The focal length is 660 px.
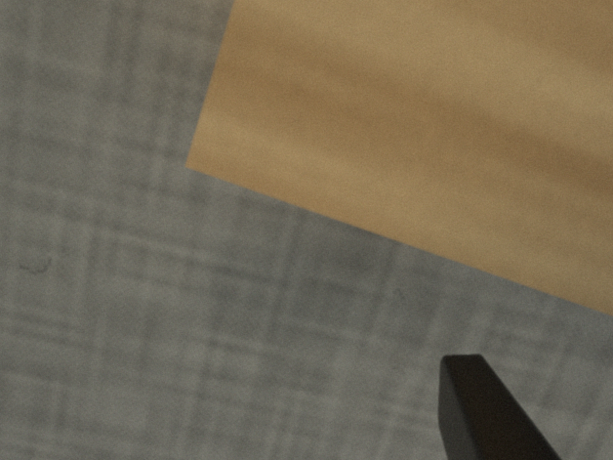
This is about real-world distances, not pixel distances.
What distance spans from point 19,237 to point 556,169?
0.104 meters

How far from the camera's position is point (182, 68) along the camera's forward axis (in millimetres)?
118

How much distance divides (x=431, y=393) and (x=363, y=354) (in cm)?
1.8

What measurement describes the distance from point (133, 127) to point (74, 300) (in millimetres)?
39

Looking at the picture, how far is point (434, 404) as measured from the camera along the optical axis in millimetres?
142

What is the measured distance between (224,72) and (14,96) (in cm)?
7.1

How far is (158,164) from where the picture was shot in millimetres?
125

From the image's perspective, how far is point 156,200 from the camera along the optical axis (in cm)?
12.8

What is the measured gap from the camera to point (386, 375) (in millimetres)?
140

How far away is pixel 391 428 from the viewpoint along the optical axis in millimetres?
145

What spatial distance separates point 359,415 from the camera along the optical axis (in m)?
0.144

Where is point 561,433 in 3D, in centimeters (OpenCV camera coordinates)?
(5.6, 4.5, 14.3)

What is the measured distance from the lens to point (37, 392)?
14.5 cm

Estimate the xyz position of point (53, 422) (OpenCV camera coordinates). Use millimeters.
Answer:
(-56, 42, 147)

